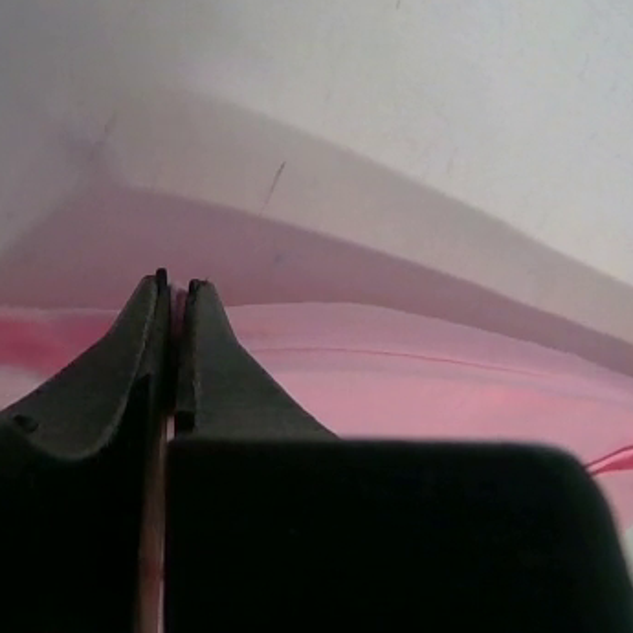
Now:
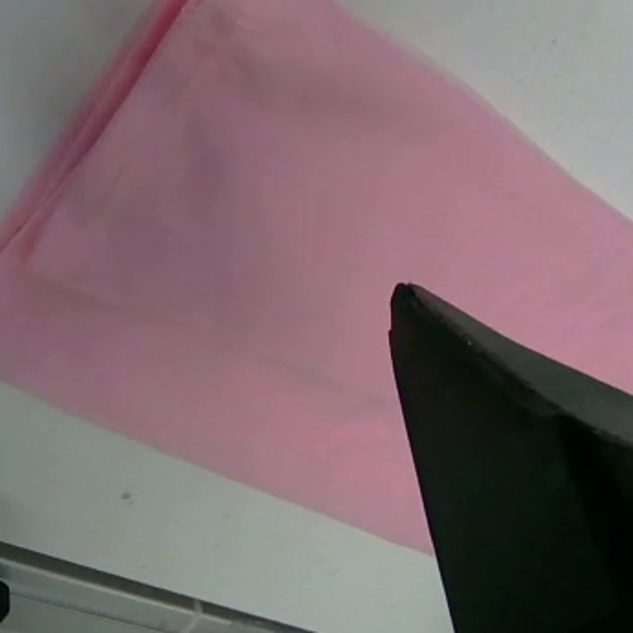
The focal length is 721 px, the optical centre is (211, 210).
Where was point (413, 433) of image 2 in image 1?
on the gripper
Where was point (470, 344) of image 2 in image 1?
on the gripper
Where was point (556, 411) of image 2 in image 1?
on the gripper
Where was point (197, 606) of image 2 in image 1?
out of view
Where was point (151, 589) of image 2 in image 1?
out of view
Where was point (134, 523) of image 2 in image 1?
out of view
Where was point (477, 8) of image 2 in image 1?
hidden
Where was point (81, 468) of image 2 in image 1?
out of view
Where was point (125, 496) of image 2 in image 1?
out of view
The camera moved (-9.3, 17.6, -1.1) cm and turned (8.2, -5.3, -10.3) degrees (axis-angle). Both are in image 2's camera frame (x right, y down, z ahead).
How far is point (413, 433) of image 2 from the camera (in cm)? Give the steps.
Same point in image 1: it moves with the camera, so can't triangulate
Depth by eye ≈ 13.0 cm
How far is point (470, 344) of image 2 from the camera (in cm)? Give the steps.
Same point in image 1: it moves with the camera, so can't triangulate
Depth by eye ≈ 10.6 cm
